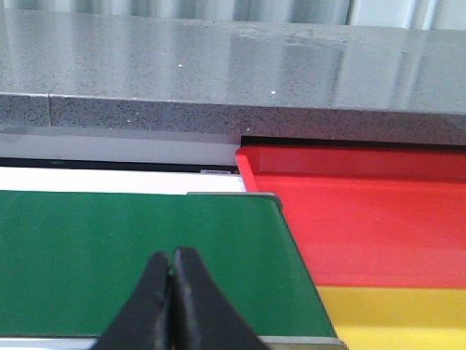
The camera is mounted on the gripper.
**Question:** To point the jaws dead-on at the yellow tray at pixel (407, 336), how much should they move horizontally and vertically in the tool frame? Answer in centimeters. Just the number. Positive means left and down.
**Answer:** -16.9, 16.8

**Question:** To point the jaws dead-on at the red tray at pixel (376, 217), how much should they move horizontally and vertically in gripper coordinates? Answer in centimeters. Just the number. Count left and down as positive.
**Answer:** -21.2, 15.6

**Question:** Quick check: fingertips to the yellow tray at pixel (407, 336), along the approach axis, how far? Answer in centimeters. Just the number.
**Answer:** 17.5

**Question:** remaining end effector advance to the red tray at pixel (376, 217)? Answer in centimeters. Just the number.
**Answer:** 33.8

